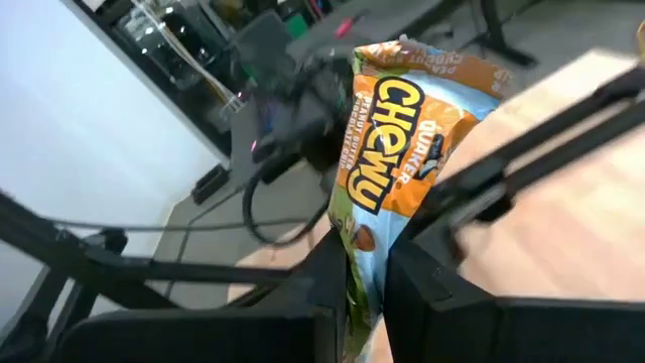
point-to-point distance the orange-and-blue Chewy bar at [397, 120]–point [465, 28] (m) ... 3.16
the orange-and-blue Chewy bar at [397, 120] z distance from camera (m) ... 0.08
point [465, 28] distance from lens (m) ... 2.75
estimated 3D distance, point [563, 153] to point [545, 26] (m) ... 2.33
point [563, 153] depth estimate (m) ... 0.42
